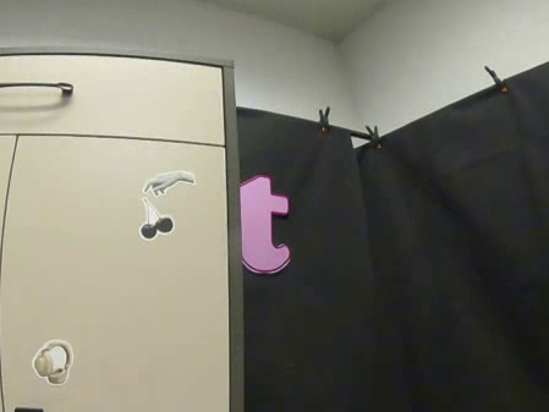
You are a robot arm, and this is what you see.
true distance the point at <440, 55> to the point at <445, 297>: 1.15 m.
closer to camera (the point at <440, 55> vs the point at <40, 286>): The point at <40, 286>.
depth reading for the point at <143, 32>: 1.58 m.
the point at <251, 99> range from camera: 1.68 m.
the point at <40, 286> → the point at <87, 39> length: 1.56 m.
the point at <402, 295> vs the point at <87, 39> nearer camera: The point at <402, 295>.
